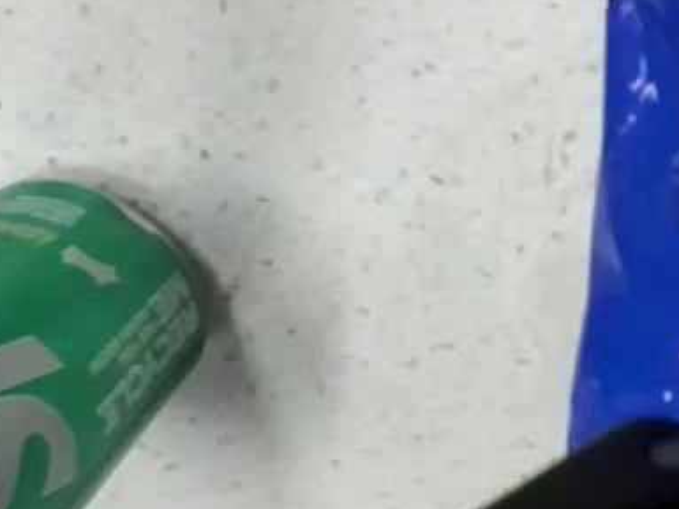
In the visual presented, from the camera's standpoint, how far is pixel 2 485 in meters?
0.229

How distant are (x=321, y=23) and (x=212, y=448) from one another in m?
0.113

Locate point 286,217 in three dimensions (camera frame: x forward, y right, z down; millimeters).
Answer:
(284, -10, -8)

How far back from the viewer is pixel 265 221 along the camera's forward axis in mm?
286

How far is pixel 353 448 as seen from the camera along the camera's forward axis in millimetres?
307

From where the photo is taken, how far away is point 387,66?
0.260 meters

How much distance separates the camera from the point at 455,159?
0.867 ft

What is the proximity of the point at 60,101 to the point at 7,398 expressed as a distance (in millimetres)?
77

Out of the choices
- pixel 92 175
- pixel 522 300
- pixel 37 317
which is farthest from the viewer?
pixel 92 175

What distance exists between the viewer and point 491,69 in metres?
0.253

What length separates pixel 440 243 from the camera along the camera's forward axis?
0.902ft

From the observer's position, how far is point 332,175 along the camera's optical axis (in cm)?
27.5

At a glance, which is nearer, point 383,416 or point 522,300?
point 522,300

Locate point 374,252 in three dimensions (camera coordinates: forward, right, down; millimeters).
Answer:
(281, 8, 0)

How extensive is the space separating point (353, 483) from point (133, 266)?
7.8 centimetres

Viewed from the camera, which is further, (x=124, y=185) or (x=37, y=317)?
(x=124, y=185)

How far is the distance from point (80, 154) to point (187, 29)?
4.0cm

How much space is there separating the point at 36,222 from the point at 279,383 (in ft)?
0.217

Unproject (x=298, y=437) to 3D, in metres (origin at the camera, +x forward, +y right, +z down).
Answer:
(0.311, -0.008, 0.043)

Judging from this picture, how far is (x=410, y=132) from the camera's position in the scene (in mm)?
265

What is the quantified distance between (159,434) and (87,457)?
0.074 metres

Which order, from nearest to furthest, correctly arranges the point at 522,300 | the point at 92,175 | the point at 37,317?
the point at 37,317 < the point at 522,300 < the point at 92,175

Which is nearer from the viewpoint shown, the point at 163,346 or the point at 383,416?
the point at 163,346
